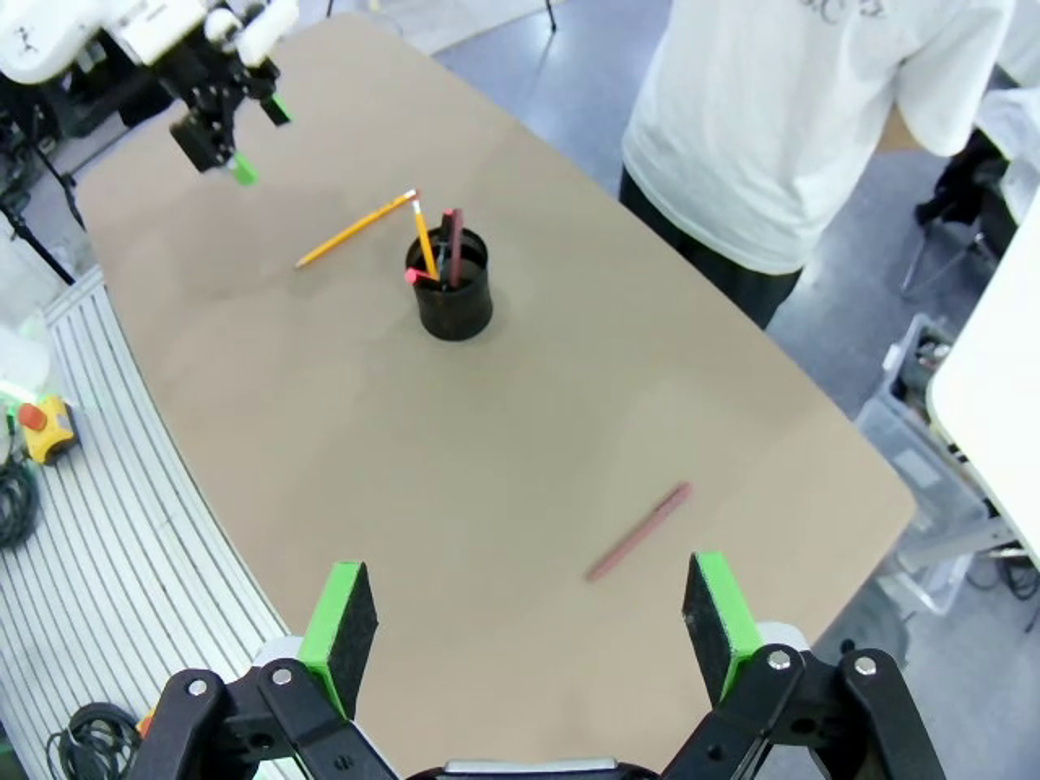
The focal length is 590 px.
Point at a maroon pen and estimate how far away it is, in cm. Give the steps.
Pixel: (637, 530)
Edge pixels: (587, 580), (690, 483)
Size in pixels = √((690 - 587)² + (580 - 483)²) = 141 px
Physical size ≈ 14.2 cm
Depth = focal length × physical size / size in pixels = 590 × 14.2 / 141 = 59.4 cm
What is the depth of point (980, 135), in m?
1.42
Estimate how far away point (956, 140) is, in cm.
50.0
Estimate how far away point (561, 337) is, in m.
0.64
